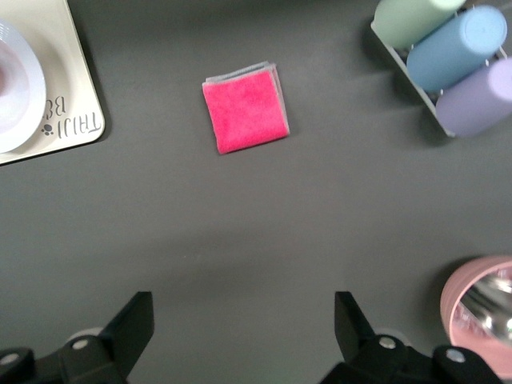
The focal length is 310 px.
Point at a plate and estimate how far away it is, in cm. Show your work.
Location: (22, 76)
Edges: (23, 37), (23, 143)
Size in pixels = 143 - 37 = 106 px
Actual size ~ 17.3 cm
Distance from the camera = focal length * actual size / size in pixels = 310 * 17.3 / 106 = 50.6 cm
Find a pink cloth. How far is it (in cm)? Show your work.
Location: (244, 98)
Edges: (237, 71), (256, 144)
Size in pixels = sqrt((256 - 237)**2 + (144 - 71)**2) = 75 px
Actual size ~ 12.1 cm
Distance from the camera = focal length * actual size / size in pixels = 310 * 12.1 / 75 = 50.0 cm
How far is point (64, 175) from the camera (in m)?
0.547
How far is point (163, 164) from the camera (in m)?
0.535
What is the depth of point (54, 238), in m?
0.570
